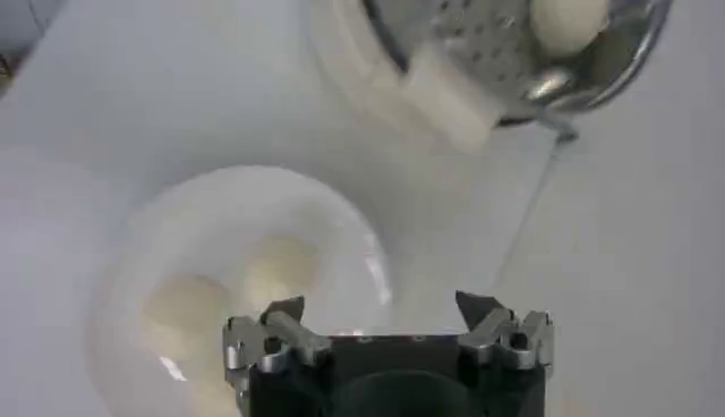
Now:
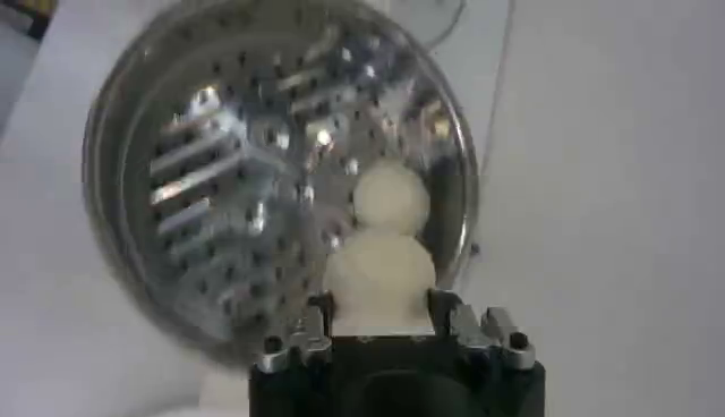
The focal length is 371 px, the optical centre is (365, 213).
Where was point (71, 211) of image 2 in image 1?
out of view
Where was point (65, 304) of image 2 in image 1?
[188, 50]
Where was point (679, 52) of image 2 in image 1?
out of view
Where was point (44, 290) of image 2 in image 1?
[175, 28]
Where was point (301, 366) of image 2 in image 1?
on the gripper
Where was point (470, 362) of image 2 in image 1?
on the gripper
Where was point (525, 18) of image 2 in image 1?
out of view
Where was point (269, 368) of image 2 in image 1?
on the gripper
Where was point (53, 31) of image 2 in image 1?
out of view
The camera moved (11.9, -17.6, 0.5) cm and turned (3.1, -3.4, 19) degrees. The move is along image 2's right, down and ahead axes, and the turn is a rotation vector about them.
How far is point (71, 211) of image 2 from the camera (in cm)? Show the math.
Match in image 1: out of view, so can't triangulate
Depth: about 39.6 cm
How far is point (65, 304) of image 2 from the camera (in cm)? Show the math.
Match in image 1: (188, 50)
Lens distortion: small
Corrected for the turn = (188, 50) rotated by (-3.1, 3.4, -19) degrees = (179, 137)
Parallax in y = 137 - 304 = -167 px
Pixels from centre = 137 - 213 = -76 px
Depth = (focal length * move down - pixels from centre * move ahead) / parallax = (371 * (-17.6) - (-76) * 0.5) / (-167) = (-6529.6 - (-38)) / (-167) = -6491.6 / (-167) = 38.9 cm
